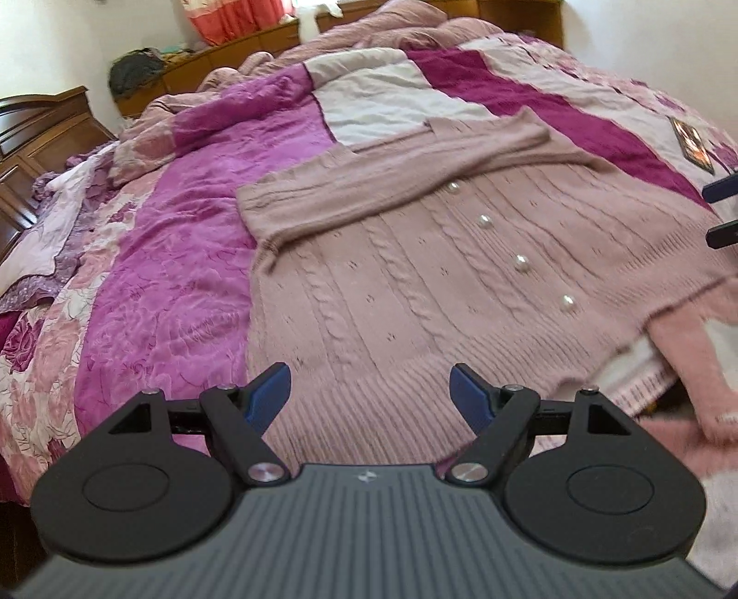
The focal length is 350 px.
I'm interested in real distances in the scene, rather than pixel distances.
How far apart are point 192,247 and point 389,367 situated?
330 mm

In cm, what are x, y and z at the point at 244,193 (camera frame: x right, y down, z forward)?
(-17.3, -13.2, 44.1)

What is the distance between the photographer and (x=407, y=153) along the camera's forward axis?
17.38 inches

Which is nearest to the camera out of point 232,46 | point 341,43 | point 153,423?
point 153,423

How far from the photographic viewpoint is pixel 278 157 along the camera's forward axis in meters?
0.57

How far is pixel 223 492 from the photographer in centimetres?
5.1

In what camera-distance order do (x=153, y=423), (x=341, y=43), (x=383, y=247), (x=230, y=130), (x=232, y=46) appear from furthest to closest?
(x=232, y=46)
(x=341, y=43)
(x=230, y=130)
(x=383, y=247)
(x=153, y=423)

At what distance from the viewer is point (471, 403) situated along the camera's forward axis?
0.373 ft

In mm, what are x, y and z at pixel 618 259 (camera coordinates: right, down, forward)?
(218, -26, 244)

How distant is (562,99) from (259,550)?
0.78 m

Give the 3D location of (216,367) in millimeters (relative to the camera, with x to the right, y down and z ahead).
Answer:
(-126, 65, 259)

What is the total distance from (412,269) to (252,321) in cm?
14.4

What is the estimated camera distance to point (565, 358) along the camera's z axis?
195 mm

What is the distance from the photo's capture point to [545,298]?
24.5 cm

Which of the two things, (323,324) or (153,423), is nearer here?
(153,423)

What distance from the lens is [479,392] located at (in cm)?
10.8

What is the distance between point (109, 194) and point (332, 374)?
91.7 centimetres

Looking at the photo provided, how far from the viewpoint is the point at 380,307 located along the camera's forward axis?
27.3 centimetres

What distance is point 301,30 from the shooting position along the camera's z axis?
1.84 m

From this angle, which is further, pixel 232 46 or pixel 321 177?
pixel 232 46

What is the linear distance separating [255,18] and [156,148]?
200.7cm

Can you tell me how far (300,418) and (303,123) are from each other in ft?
2.23

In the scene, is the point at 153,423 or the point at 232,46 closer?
the point at 153,423
